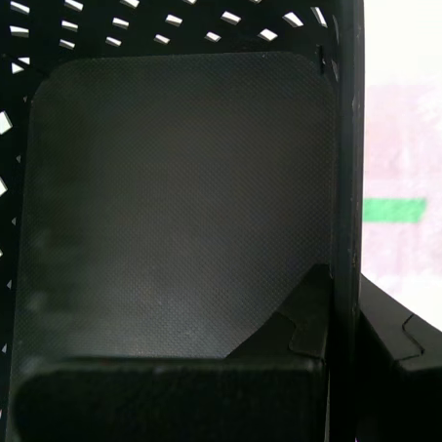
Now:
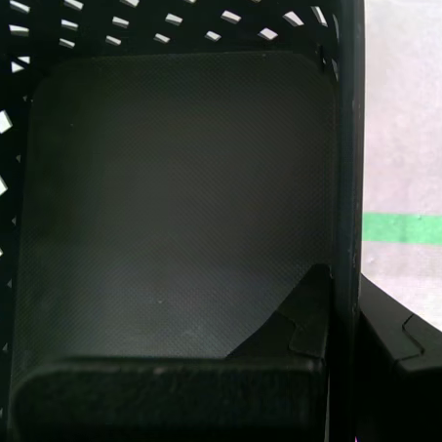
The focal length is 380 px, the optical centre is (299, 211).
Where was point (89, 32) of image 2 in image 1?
moved
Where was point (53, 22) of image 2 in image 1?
moved
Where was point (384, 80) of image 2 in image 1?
hidden
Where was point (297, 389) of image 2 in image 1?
on the gripper
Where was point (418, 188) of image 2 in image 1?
hidden
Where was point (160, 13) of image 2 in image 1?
moved
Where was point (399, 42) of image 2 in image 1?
hidden
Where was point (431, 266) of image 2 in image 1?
hidden
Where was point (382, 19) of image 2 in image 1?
hidden
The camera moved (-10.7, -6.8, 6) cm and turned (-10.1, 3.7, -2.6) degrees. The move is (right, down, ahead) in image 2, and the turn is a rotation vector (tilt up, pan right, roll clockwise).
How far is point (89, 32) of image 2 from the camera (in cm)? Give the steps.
Match in image 1: it moved, so can't triangulate
Depth by eye ≈ 17.3 cm
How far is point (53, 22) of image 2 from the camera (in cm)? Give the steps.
Match in image 1: it moved, so can't triangulate
Depth by eye ≈ 16.8 cm
